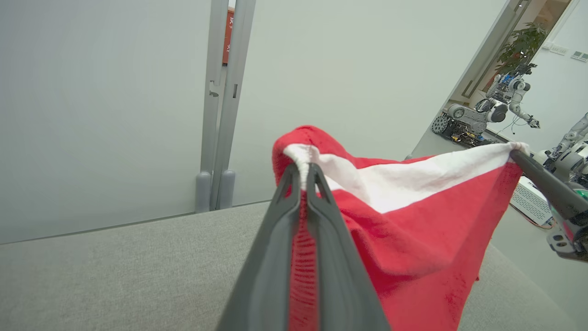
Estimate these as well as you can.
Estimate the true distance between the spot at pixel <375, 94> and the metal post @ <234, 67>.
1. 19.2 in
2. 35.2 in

1

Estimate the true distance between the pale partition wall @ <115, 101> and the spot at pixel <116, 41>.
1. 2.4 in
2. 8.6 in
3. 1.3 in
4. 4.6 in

4

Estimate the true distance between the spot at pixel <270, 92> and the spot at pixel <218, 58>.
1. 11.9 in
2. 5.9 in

2

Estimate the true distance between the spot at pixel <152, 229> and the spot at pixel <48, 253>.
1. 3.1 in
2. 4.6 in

2

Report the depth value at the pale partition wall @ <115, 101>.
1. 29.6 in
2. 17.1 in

2

